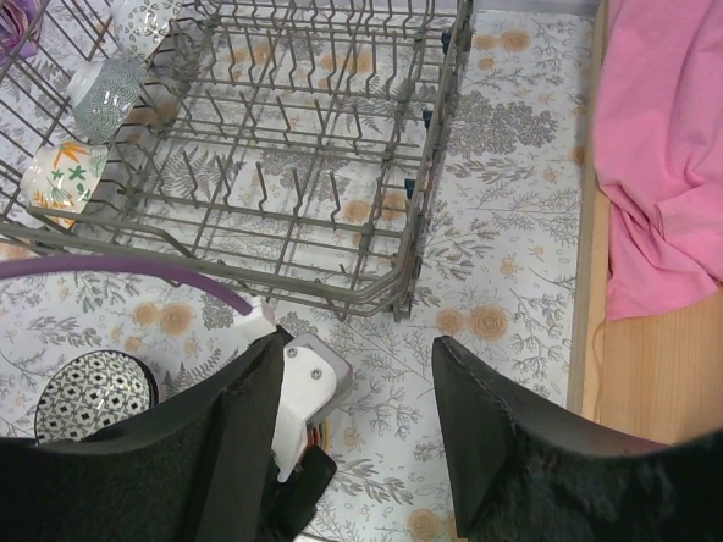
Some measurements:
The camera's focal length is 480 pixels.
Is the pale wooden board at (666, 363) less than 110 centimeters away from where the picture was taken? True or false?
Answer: true
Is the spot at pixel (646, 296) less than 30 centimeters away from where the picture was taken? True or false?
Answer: false
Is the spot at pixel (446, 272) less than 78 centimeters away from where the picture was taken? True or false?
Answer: true
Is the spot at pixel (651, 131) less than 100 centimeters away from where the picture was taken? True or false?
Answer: true
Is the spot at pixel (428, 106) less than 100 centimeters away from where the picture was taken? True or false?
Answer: true
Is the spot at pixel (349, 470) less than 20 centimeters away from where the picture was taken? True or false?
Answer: false
